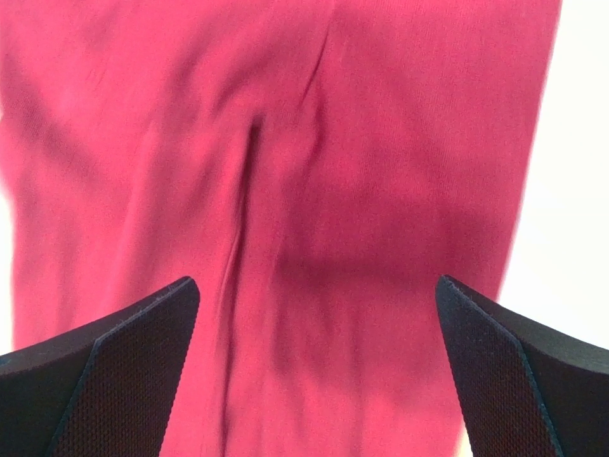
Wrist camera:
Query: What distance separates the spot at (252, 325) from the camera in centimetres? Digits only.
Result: 19.1
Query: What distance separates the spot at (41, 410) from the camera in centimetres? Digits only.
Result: 7.3
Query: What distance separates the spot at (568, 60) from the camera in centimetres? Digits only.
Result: 14.1
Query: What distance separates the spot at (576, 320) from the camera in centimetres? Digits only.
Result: 16.3
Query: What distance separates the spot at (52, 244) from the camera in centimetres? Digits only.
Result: 22.3
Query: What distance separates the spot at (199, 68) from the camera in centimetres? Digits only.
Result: 17.3
